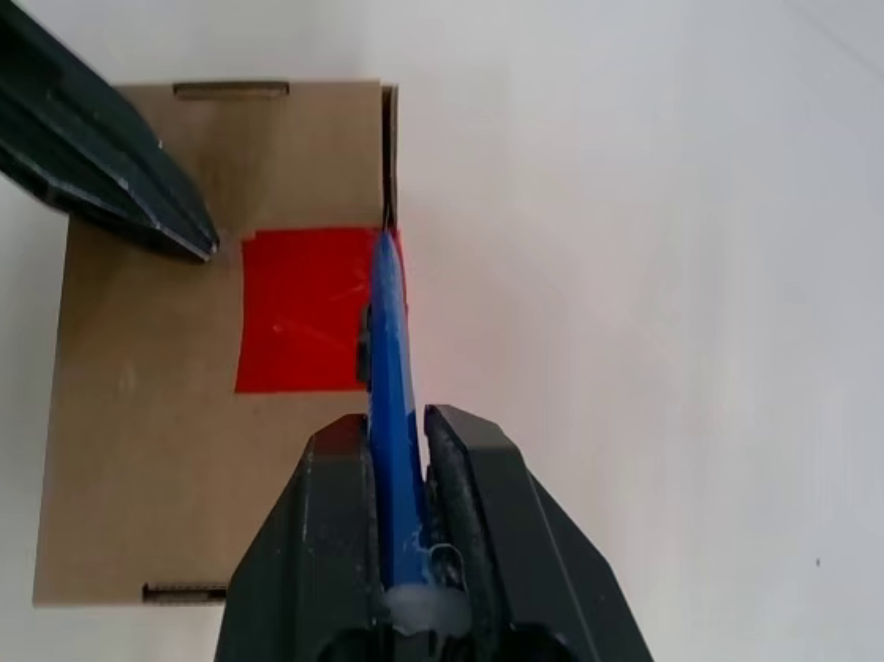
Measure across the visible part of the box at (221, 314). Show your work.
Actual size ≈ 13.9 cm
Endpoints: (193, 600), (245, 82)
Apparent size = sqrt((245 - 193)^2 + (600 - 82)^2) = 521 px
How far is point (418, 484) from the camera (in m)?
0.076
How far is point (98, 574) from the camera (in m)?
0.142
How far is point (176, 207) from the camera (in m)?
0.155
